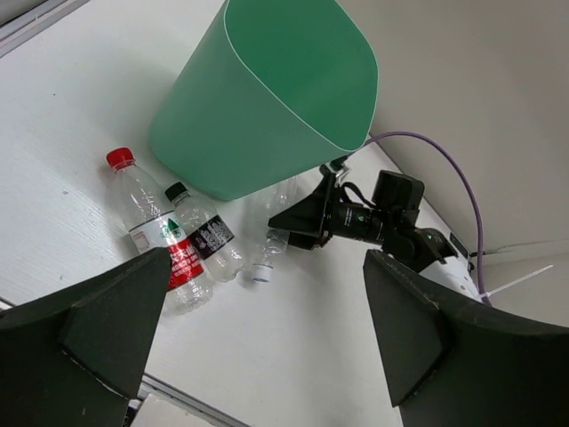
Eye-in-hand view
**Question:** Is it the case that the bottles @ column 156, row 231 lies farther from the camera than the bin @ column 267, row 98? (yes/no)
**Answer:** yes

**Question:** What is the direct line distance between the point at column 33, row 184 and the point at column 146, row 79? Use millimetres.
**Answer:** roughly 230 millimetres

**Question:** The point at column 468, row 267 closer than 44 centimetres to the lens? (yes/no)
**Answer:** no

